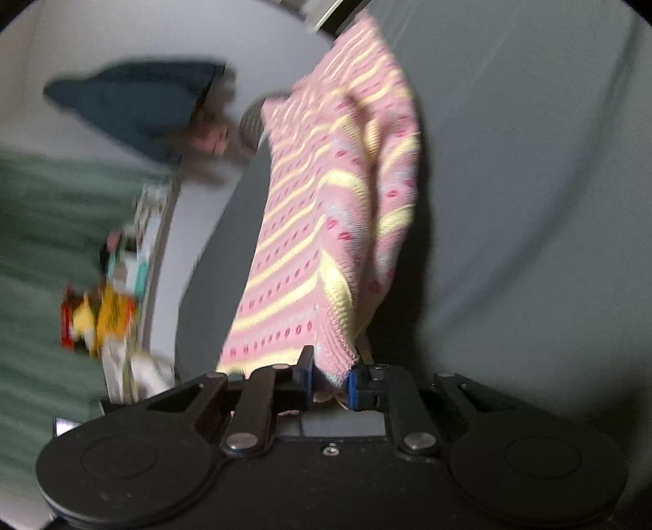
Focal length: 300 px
What depth would a depth sensor at the camera report for pixel (284, 40) (inches)? No need to be exact.
46 in
farther from camera: pixel (488, 112) or pixel (169, 116)?
Pixel (169, 116)
Which is the more faraway one, pixel (131, 65) or pixel (424, 370)?
Pixel (131, 65)
For this image, is pixel (386, 276) less than 4 in away from the camera? Write 1 for yes and 0 for no.
0
Estimate the real-world distance between pixel (131, 65) and pixel (284, 40). In inches, please. No need to be exact.
31 in
